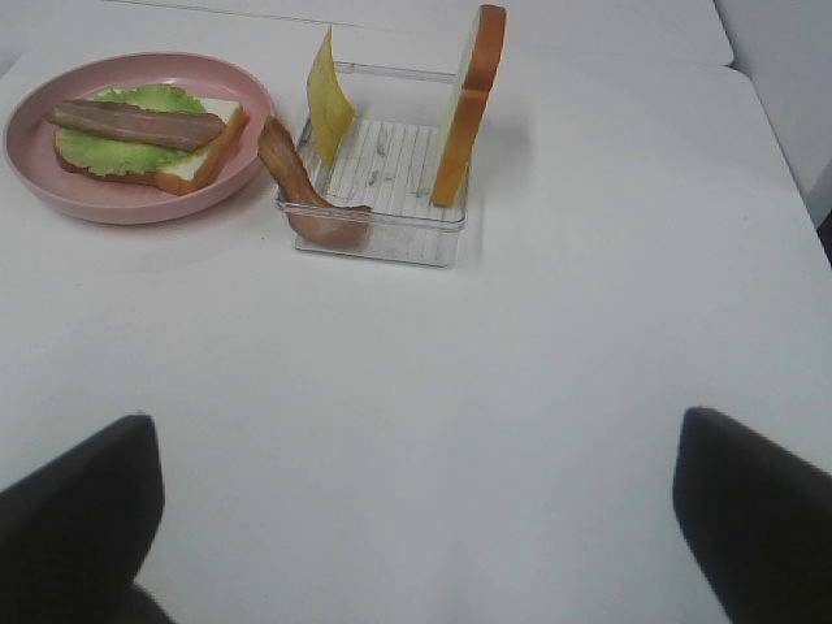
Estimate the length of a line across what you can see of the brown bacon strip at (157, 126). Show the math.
Real size ~ 13.1 cm
Edge pixels: (49, 113), (219, 134)
Size in pixels = sqrt((219 - 49)**2 + (134 - 113)**2) = 171 px
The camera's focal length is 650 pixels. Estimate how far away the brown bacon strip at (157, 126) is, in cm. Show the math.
Depth = focal length * real size / size in pixels = 650 * 13.1 / 171 = 49.8 cm
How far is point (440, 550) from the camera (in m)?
0.346
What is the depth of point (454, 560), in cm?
34.3
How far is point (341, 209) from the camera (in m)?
0.446
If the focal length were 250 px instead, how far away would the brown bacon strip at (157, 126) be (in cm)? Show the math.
Depth = focal length * real size / size in pixels = 250 * 13.1 / 171 = 19.2 cm
